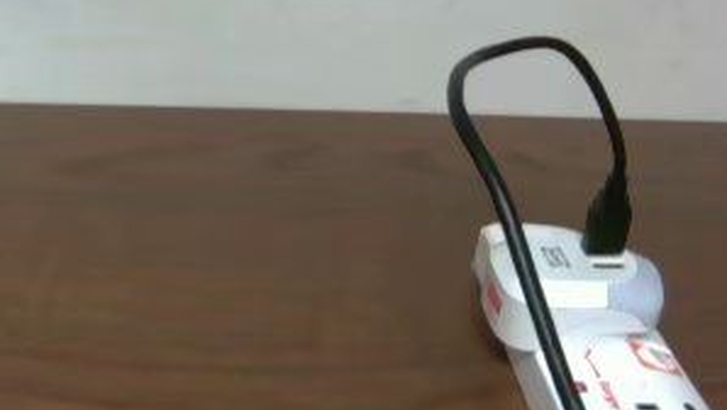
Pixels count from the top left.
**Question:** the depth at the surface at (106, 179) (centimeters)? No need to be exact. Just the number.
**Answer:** 49

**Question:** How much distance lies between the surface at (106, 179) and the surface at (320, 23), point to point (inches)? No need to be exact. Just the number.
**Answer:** 8

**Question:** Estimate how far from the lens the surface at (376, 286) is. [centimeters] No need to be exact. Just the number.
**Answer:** 42

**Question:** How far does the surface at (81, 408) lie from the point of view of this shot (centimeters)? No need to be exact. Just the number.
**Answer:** 32

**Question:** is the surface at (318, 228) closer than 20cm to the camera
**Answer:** Nope.

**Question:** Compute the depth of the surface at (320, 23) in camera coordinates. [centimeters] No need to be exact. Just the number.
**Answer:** 59

